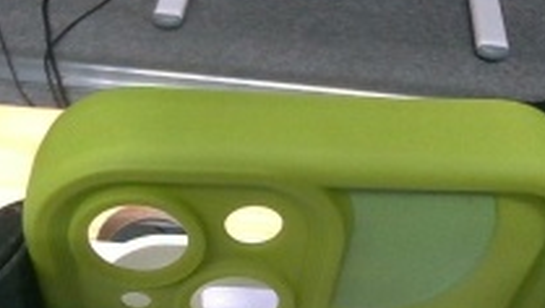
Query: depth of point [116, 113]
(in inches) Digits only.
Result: 2.7
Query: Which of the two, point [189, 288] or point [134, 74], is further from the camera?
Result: point [134, 74]
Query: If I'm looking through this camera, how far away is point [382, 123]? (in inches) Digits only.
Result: 2.8
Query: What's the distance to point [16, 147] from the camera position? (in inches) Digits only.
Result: 12.2
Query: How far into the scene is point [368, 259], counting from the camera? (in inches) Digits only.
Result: 3.0
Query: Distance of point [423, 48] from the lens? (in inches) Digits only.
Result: 53.9
